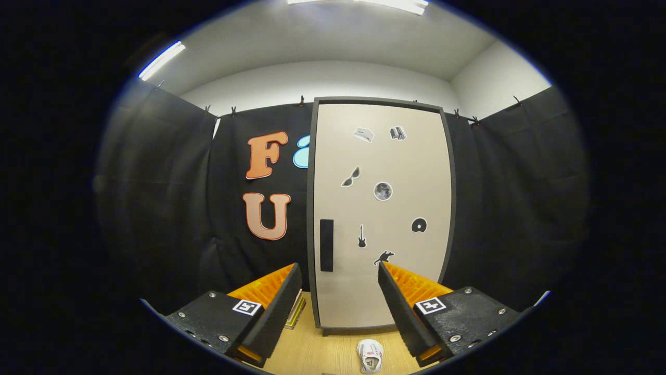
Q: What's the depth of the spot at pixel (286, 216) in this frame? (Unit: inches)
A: about 34.4in
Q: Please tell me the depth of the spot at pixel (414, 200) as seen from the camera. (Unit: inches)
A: about 14.3in
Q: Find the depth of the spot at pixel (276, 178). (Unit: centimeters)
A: about 89.8cm
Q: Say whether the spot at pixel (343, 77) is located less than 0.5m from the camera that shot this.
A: no
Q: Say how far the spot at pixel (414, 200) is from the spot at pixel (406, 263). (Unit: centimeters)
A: about 17.5cm
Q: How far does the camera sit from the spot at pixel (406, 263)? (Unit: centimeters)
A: about 35.8cm
